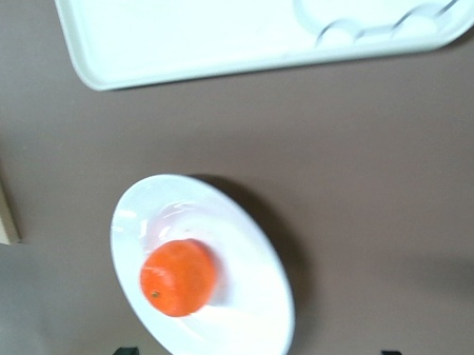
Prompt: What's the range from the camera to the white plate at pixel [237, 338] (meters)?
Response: around 0.409 m

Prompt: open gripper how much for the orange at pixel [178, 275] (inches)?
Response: around 2.8 in

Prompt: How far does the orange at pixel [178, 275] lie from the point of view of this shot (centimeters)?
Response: around 36.8 cm

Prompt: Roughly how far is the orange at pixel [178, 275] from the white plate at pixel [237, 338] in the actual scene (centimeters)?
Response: around 9.4 cm

